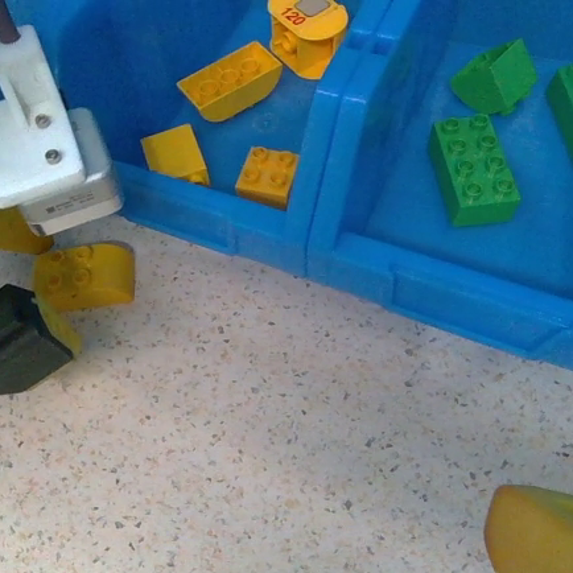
If the gripper's shell got scuffed by the green brick at x=475, y=178, which side, left or right in the camera's view, would the scuff most likely be on?
=> Right.
Is the green brick at x=475, y=178 farther from the left or right edge of the photo?
=> Left.
